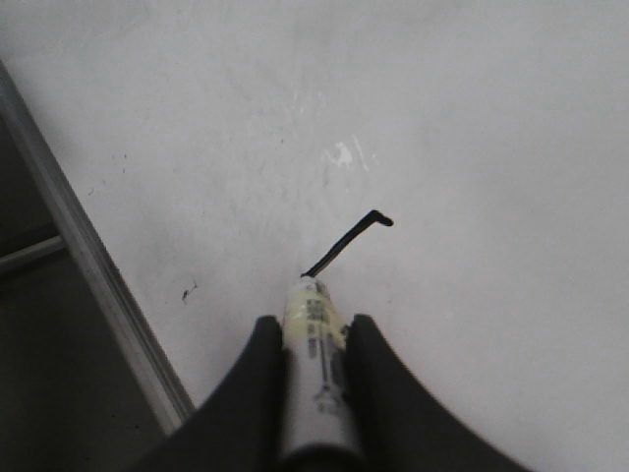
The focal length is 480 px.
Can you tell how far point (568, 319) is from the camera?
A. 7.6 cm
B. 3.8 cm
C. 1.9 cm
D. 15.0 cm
D
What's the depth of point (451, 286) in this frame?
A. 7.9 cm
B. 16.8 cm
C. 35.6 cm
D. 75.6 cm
B
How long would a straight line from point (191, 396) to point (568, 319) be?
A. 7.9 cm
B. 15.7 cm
B
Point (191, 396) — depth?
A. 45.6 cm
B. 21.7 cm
B
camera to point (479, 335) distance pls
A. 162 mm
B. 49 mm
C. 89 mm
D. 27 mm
A
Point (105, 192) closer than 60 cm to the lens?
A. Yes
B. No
A
